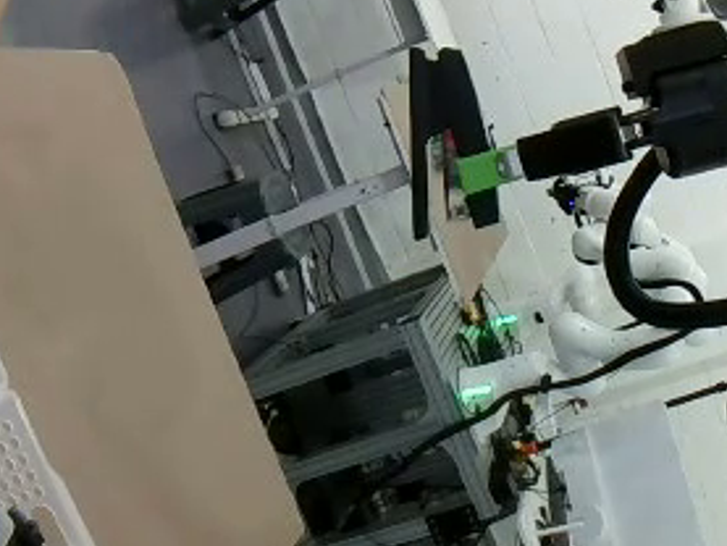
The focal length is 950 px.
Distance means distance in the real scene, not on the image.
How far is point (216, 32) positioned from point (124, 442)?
3043mm

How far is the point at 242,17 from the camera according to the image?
3.603 metres

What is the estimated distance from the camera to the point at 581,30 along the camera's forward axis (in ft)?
12.509

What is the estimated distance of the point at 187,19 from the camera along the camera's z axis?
3467 millimetres

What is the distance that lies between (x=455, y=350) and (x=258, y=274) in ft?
2.234

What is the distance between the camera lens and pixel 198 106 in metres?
3.324

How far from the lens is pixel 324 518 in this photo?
2792 millimetres

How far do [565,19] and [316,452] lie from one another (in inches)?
85.92

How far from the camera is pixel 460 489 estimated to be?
9.054ft

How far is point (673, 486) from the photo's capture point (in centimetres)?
259.5

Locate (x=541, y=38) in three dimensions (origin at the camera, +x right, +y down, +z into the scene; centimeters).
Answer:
(72.3, -99.4, 386.2)

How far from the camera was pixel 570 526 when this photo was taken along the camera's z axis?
268.0cm

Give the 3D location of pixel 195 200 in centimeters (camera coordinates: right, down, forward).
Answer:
(-47.6, -21.1, 267.7)

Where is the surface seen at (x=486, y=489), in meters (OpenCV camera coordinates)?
(0.346, 0.609, 2.624)

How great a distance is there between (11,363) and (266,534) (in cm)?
36.8

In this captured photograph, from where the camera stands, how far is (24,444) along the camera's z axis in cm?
57.9

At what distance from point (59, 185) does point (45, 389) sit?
0.651ft
